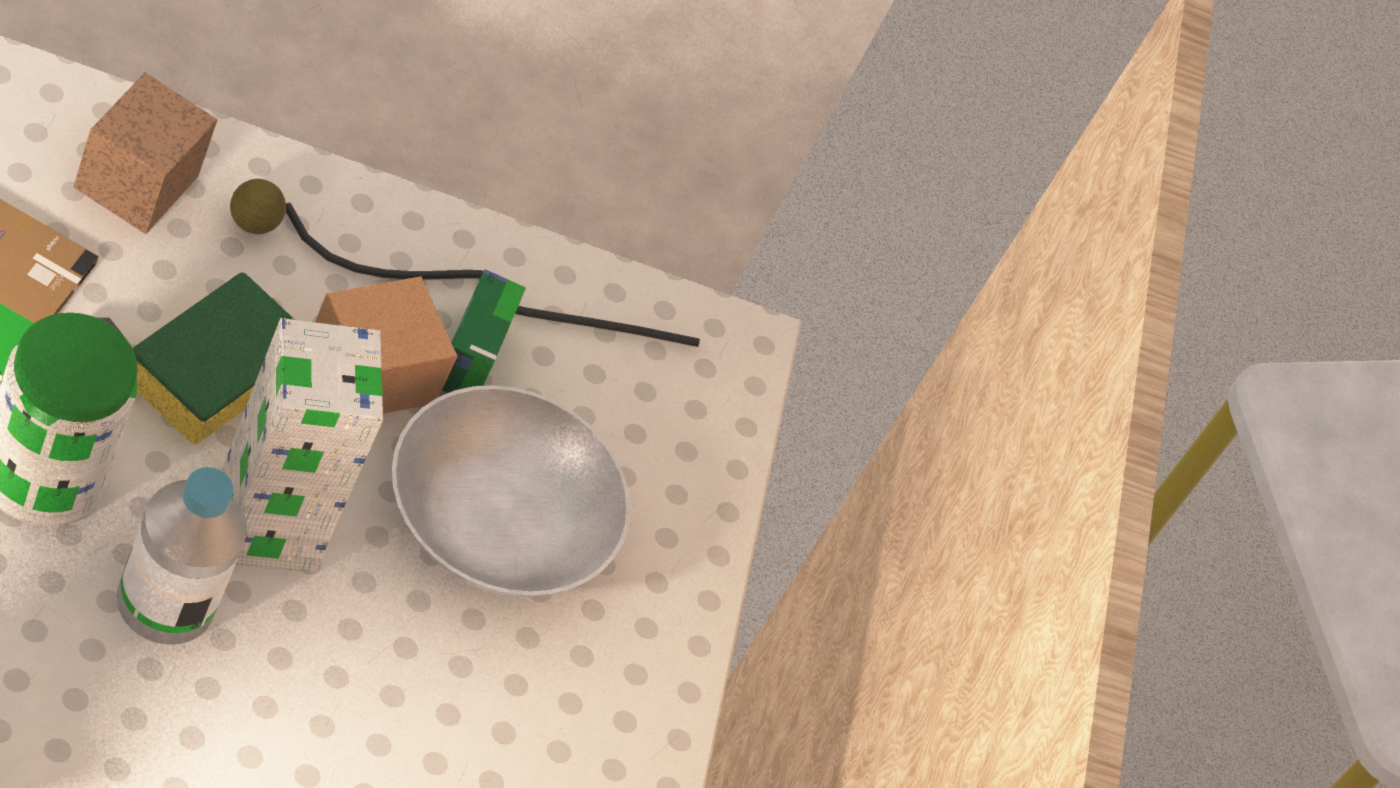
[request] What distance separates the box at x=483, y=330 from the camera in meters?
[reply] approximately 2.48 m
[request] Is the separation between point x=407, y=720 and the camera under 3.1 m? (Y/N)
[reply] Y
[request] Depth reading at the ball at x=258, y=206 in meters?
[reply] approximately 2.50 m
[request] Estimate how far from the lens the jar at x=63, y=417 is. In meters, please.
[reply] approximately 2.24 m
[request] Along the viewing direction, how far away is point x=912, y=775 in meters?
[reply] approximately 2.31 m
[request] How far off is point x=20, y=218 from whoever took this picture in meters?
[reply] approximately 2.46 m
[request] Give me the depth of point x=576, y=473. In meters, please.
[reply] approximately 2.48 m
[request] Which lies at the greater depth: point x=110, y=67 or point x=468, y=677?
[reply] point x=110, y=67
